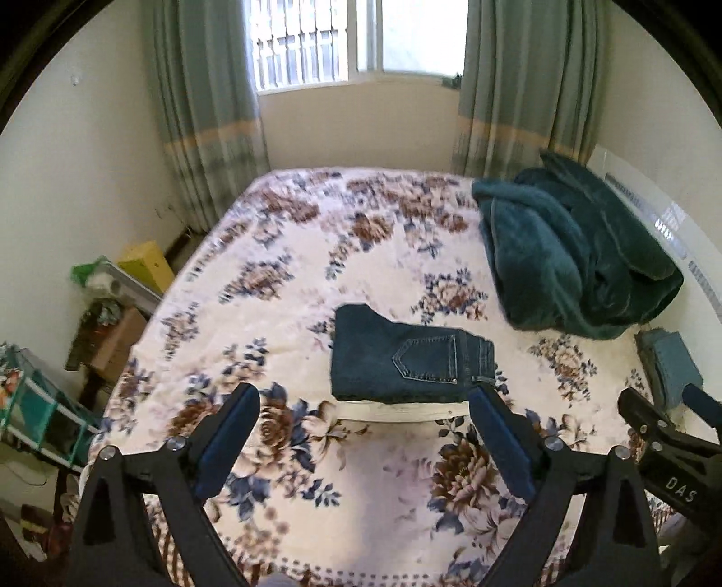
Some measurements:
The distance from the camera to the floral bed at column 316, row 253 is 89.3 cm.
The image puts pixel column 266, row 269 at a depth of 84.4 cm.
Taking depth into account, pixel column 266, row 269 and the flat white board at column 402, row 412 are 60.7 cm apart.
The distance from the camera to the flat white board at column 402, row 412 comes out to 53.1 cm.
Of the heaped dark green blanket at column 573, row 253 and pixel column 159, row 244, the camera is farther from pixel column 159, row 244.
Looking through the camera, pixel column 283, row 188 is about 126.7 cm away.
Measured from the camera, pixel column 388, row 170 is 133.9 cm away.
